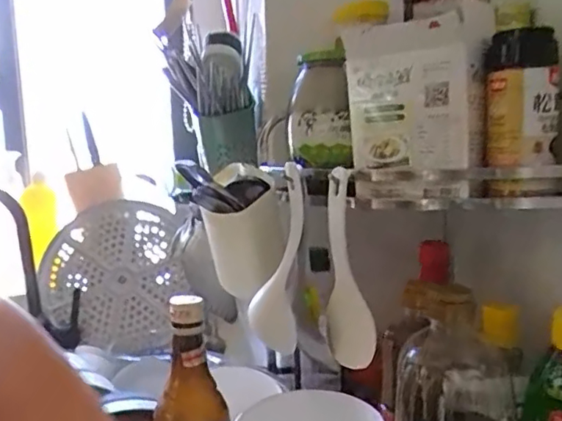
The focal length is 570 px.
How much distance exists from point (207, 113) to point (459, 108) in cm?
32.3

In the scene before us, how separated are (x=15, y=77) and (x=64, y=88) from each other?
0.410 feet

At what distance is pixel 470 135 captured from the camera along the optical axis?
19.74 inches

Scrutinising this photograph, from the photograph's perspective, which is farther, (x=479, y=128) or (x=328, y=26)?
(x=328, y=26)

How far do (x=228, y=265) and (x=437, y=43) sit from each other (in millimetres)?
313

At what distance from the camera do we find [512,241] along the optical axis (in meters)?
0.616

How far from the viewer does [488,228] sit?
62.3 cm

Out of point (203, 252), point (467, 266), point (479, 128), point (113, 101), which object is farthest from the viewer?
point (113, 101)

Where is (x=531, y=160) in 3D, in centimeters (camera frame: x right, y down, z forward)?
(21.3, -4.2, 49.5)

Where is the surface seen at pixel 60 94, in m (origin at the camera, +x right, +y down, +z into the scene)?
(-0.509, -0.267, 1.292)

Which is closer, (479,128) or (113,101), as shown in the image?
(479,128)

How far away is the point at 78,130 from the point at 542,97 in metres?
0.982

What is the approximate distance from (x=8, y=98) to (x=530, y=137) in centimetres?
110.7

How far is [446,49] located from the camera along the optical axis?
1.627 feet

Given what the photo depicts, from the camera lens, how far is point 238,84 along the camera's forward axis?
0.738 m

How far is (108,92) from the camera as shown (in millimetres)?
1364

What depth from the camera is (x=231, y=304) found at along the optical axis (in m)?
0.942

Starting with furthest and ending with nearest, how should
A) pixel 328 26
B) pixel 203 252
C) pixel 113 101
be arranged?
pixel 113 101 → pixel 203 252 → pixel 328 26

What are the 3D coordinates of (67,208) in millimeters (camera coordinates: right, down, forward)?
(-458, -4, 1199)

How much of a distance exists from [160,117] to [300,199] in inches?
34.20

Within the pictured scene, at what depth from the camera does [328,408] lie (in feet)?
1.770

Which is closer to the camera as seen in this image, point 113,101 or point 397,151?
point 397,151

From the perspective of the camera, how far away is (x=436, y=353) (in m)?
0.466
